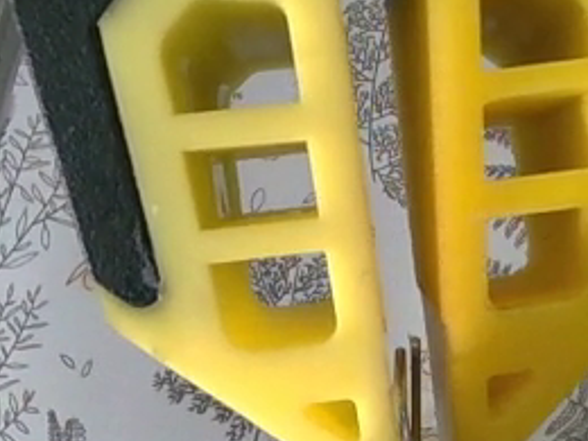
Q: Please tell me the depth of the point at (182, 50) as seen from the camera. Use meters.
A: about 0.077 m
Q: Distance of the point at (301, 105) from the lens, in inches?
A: about 3.0 in
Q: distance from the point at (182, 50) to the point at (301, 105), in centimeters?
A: about 1.1 cm
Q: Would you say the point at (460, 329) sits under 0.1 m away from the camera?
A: yes
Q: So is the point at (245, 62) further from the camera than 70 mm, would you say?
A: yes
